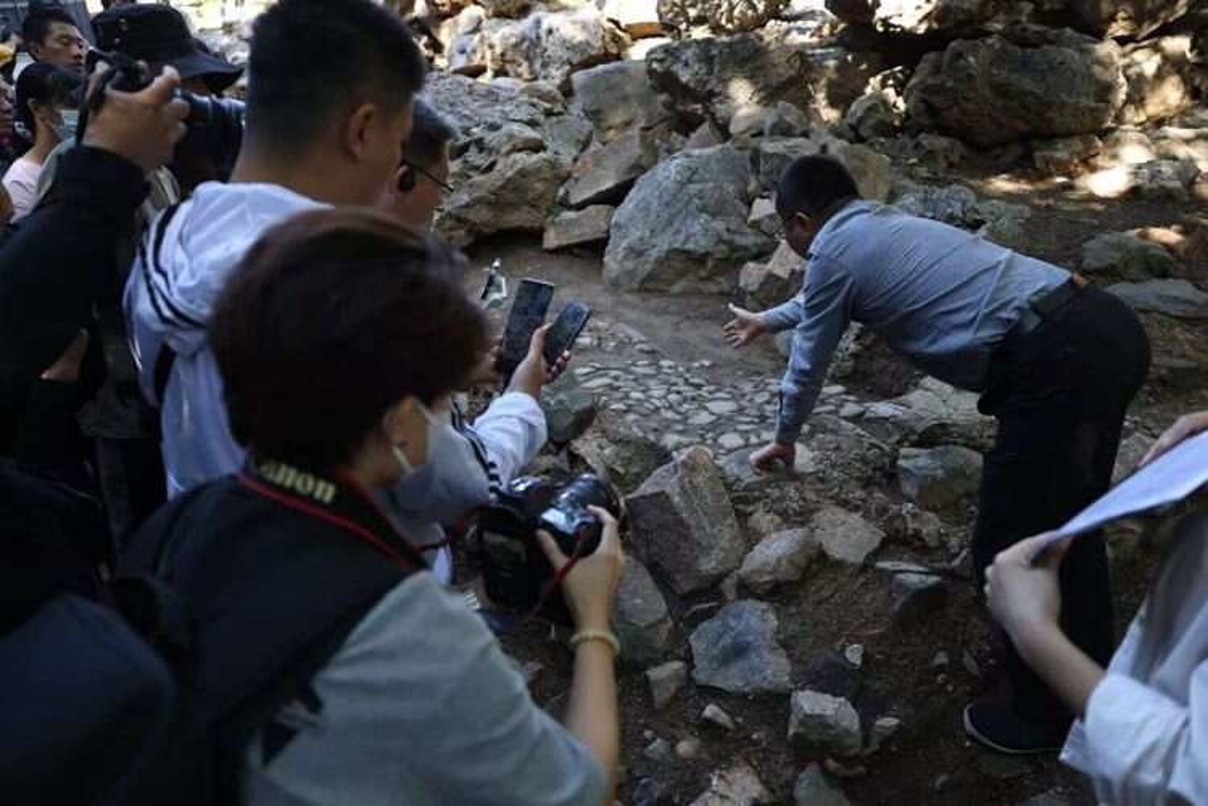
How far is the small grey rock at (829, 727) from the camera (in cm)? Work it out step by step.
Edges: (787, 732), (863, 732)
Real size ≈ 22.8 cm
Size in pixels = 863 - 787 = 76 px
Focal length ≈ 950 px
Distance from the camera = focal length * real size / size in pixels = 950 * 22.8 / 76 = 285.0 cm
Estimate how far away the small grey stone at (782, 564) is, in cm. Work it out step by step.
Edges: (735, 574), (819, 546)
Real size ≈ 31.0 cm
Size in pixels = sqrt((819 - 735)^2 + (574 - 546)^2) = 89 px
Distance from the camera = focal length * real size / size in pixels = 950 * 31.0 / 89 = 330.9 cm
